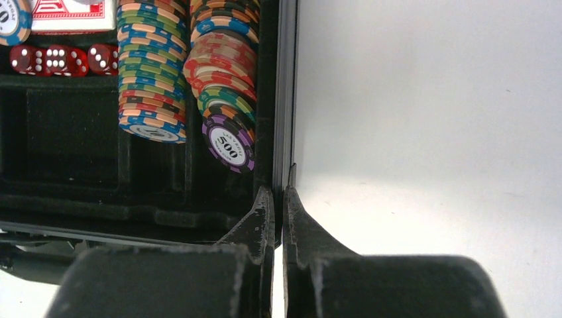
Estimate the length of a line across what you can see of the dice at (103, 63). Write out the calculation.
Real size ≈ 1.9 cm
Edge pixels: (103, 44), (103, 74)
Size in the image = 74 - 44 = 30 px
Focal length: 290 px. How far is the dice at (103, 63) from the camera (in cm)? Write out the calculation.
Distance from the camera = focal length · real size / size in the image = 290 · 1.9 / 30 = 18.4 cm
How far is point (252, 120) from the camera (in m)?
0.153
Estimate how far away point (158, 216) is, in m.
0.162
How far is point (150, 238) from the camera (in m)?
0.153
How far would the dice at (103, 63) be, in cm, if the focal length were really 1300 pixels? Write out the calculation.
Distance from the camera = focal length · real size / size in the image = 1300 · 1.9 / 30 = 82.3 cm
